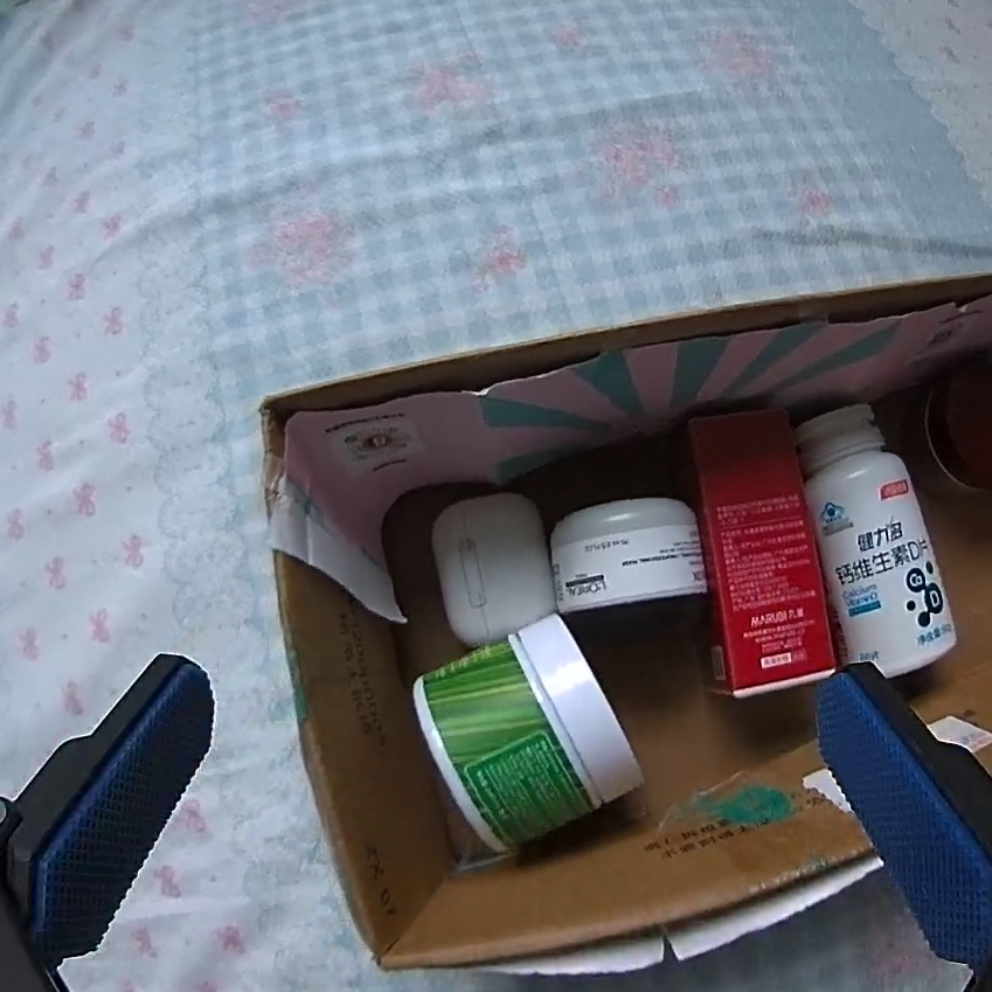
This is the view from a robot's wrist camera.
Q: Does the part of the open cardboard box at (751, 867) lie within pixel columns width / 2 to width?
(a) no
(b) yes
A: b
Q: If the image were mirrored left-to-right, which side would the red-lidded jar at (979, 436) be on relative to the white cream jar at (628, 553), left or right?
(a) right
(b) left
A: b
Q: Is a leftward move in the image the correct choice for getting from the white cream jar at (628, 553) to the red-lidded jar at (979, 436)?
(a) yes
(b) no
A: b
